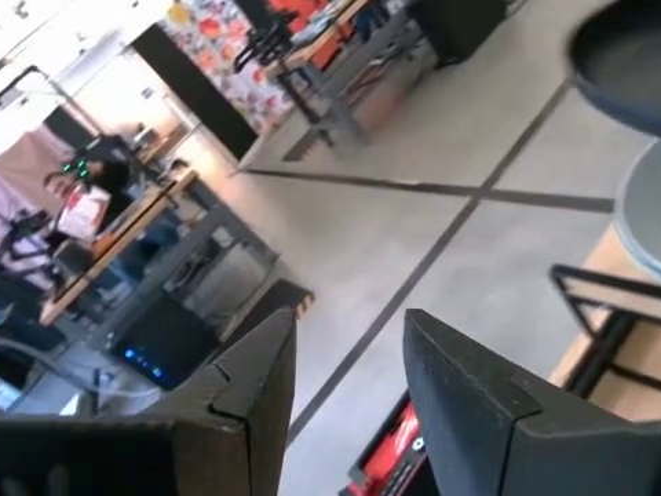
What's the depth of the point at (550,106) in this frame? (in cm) roughly 248.1 centimeters
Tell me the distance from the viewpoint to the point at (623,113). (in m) roughly 0.252 meters
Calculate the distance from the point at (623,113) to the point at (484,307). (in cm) roughly 164.0 centimeters
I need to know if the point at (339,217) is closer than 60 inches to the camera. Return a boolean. false
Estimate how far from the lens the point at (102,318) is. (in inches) roughly 108.3 inches
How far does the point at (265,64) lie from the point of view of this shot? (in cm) roughly 364.9 centimeters
